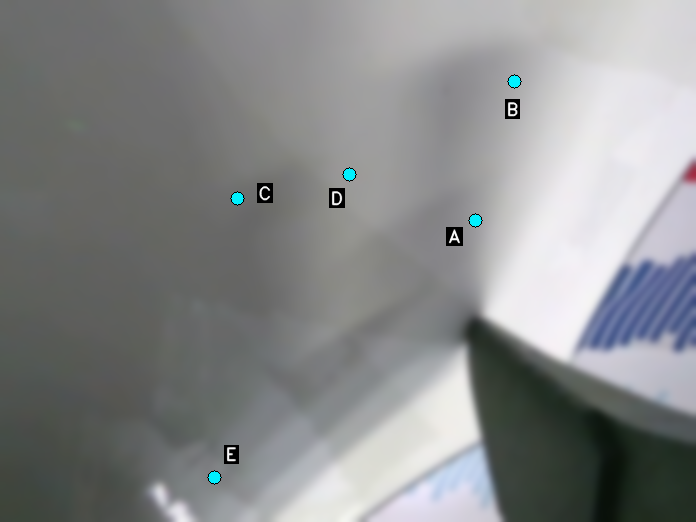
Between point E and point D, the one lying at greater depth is point E.
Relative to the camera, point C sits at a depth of 3.8 in.
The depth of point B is 4.3 in.
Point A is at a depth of 4.8 in.
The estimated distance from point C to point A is 2.3 in.
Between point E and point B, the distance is 4.7 in.
